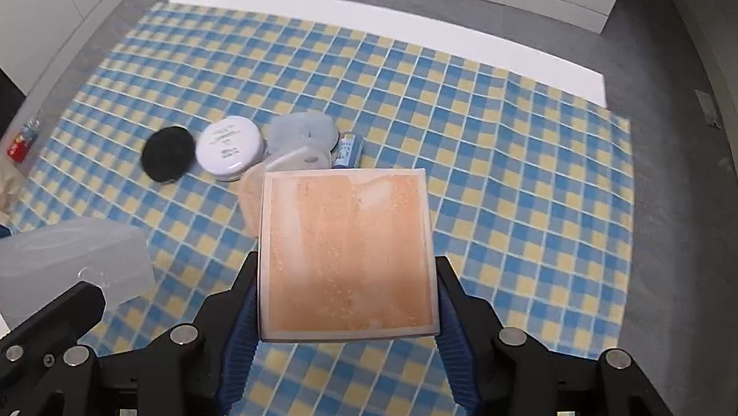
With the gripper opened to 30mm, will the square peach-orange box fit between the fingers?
No.

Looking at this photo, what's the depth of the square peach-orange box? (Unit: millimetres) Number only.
102

